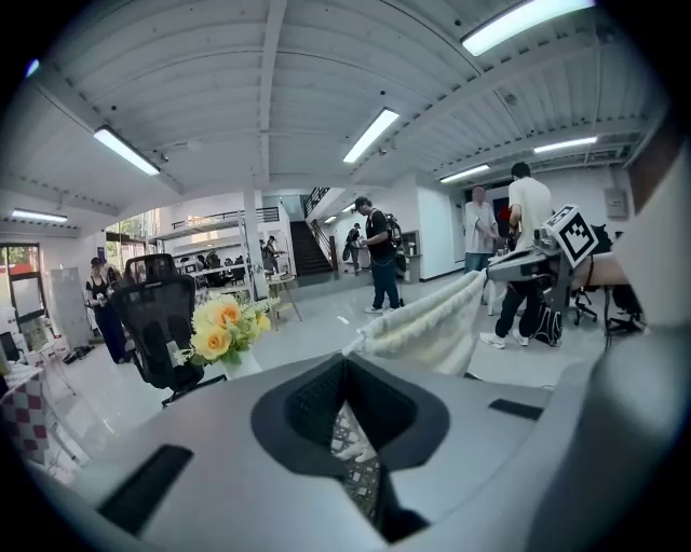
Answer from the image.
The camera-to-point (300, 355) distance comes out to 1.65 m.
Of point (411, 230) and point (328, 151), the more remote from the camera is point (411, 230).
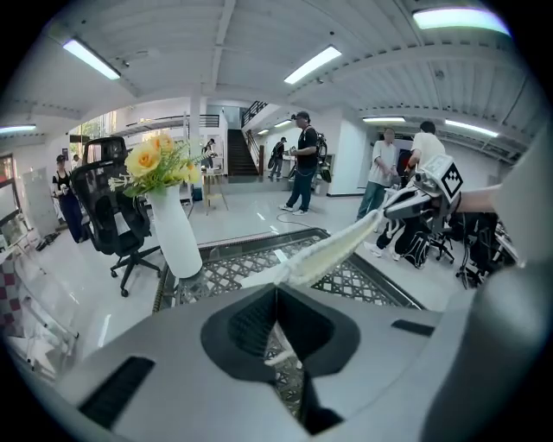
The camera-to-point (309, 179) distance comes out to 2.23 m.
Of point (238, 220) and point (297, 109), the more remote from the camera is point (297, 109).
